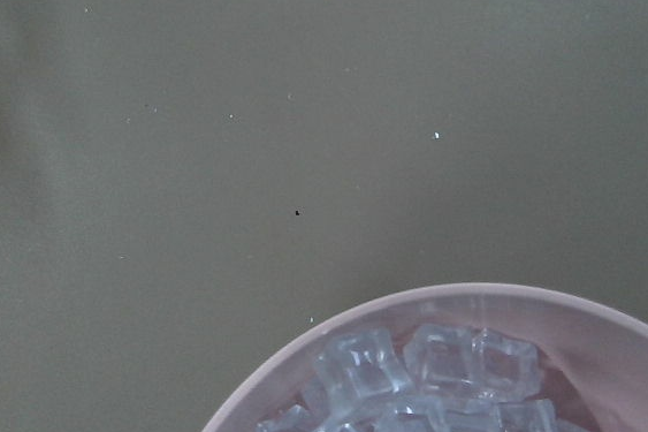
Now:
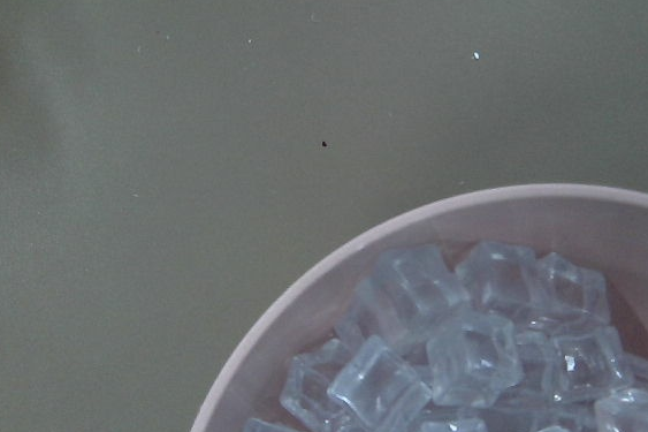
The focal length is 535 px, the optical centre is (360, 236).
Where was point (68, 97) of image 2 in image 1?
[61, 163]
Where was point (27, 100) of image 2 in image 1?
[21, 165]
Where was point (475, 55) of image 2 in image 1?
[436, 135]
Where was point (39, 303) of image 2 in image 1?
[26, 358]
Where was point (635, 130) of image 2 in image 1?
[581, 207]
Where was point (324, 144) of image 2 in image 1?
[296, 213]
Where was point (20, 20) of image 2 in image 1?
[18, 89]
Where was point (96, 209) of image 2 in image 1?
[83, 269]
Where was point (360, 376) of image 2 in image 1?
out of view
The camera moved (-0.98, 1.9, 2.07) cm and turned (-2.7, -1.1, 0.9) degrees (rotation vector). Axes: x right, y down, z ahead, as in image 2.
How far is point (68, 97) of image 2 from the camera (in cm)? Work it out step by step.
In image 1: (61, 163)
Lens distortion: small
Corrected for the turn = (61, 163) rotated by (2.7, 1.1, -0.9) degrees = (71, 143)
Disparity in y = 143 - 97 = 46 px
Pixels from centre = 143 - 236 = -93 px
Depth = (focal length * move down - pixels from centre * move ahead) / disparity = (535 * 1.9 - (-93) * 2.07) / 46 = (1016.5 - (-192.51)) / 46 = 1209.01 / 46 = 26.3 cm
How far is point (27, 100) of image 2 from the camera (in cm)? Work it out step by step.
In image 1: (21, 165)
Lens distortion: small
Corrected for the turn = (21, 165) rotated by (2.7, 1.1, -0.9) degrees = (32, 145)
Disparity in y = 145 - 100 = 45 px
Pixels from centre = 145 - 236 = -91 px
Depth = (focal length * move down - pixels from centre * move ahead) / disparity = (535 * 1.9 - (-91) * 2.07) / 45 = (1016.5 - (-188.37)) / 45 = 1204.87 / 45 = 26.8 cm
